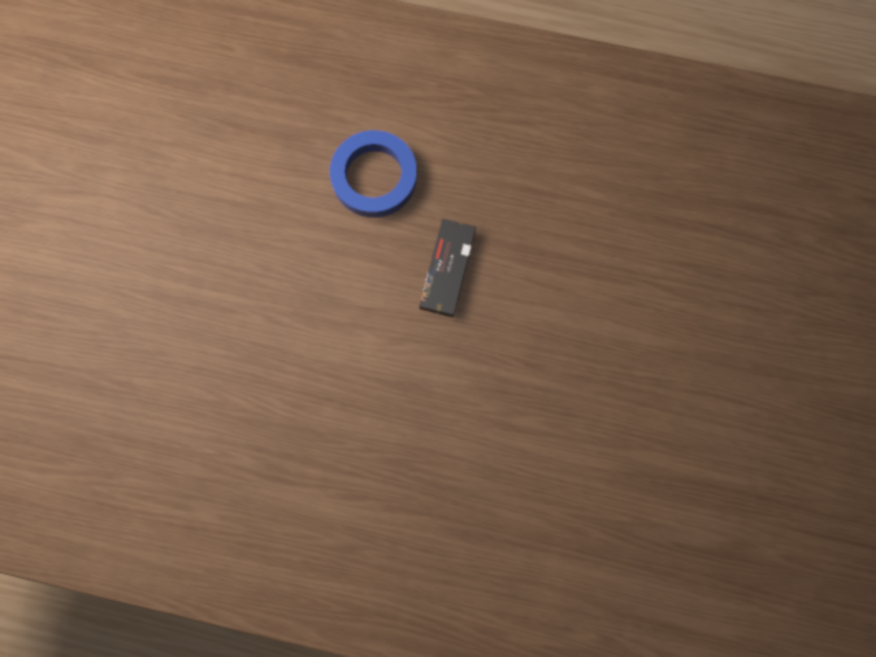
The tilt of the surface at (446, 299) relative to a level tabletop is 0°.
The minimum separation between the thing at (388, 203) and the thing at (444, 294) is 5 centimeters.
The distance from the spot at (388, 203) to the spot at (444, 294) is 14 centimeters.
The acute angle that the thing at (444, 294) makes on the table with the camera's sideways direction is 76°.
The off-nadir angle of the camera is 12°.
